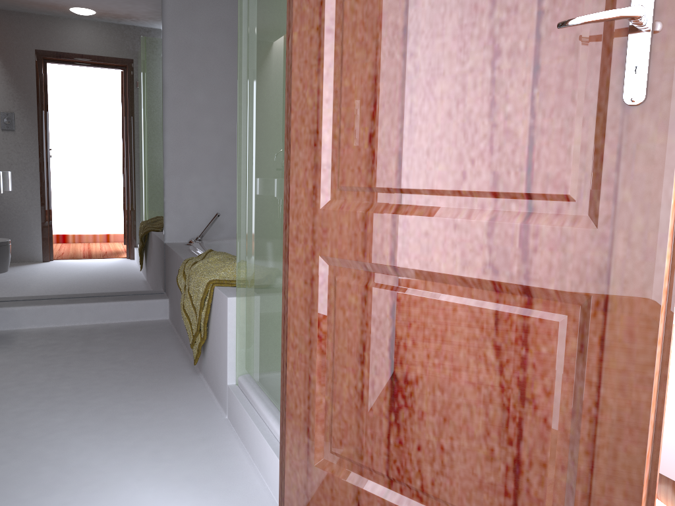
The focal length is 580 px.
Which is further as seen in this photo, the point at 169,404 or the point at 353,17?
the point at 169,404

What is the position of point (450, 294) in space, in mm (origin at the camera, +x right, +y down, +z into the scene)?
(183, 67, 944)

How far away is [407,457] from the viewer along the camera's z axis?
1021 millimetres

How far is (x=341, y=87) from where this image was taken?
1.06m

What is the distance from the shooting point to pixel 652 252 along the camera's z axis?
0.73 m

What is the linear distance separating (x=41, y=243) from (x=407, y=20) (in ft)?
10.1

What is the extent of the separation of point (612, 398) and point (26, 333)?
3193 millimetres

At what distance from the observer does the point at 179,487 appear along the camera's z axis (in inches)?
65.6

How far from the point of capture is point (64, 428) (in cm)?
202

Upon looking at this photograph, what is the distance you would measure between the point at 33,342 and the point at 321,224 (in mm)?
2518

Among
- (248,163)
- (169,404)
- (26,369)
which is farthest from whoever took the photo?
(26,369)

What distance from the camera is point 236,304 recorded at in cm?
209

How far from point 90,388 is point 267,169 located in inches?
50.8

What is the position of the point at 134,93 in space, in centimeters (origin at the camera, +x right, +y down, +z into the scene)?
(-122, -95, 350)

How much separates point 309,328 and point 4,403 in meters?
1.68

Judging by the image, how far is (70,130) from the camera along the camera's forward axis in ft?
11.1

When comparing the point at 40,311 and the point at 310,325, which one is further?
the point at 40,311

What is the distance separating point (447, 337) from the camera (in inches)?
37.3

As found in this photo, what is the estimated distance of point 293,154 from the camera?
1.15m

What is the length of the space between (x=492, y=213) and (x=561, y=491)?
16.4 inches

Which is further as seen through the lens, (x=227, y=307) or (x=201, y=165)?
(x=201, y=165)

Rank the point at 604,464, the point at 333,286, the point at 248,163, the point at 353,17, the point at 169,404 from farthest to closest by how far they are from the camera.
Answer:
the point at 169,404
the point at 248,163
the point at 333,286
the point at 353,17
the point at 604,464

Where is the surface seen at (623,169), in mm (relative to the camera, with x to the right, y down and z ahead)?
(367, -107, 749)
